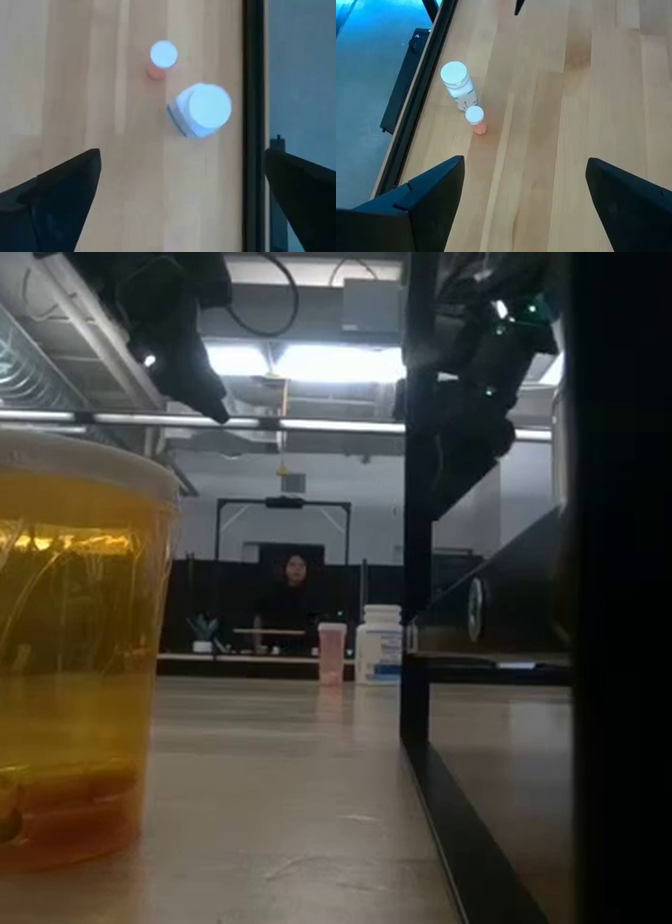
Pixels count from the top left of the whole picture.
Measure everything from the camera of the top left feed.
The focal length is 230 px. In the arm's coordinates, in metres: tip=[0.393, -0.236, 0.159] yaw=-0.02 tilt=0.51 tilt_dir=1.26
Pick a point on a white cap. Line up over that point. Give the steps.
White cap: at (163, 59)
Where the gripper would land: (146, 157)
Offset right in the picture ~ 0.008 m
Offset up in the picture ~ 0.093 m
Picture right, in the arm's axes = (cos(yaw), sin(yaw)) = (cos(-0.02), sin(-0.02)) = (1.000, -0.020)
Picture up, in the arm's axes = (-sin(yaw), cos(yaw)) = (0.020, 1.000)
Move = offset right * picture right + offset up * picture up = 0.008 * (1.000, -0.020) + 0.093 * (0.020, 1.000) = (0.010, 0.093) m
Goal = tip + move = (0.393, -0.236) + (0.010, 0.093) = (0.403, -0.143) m
Length of the move = sqrt(0.010**2 + 0.093**2) = 0.094 m
Lined up already (within 0.02 m)? 0.094 >= 0.02, so no
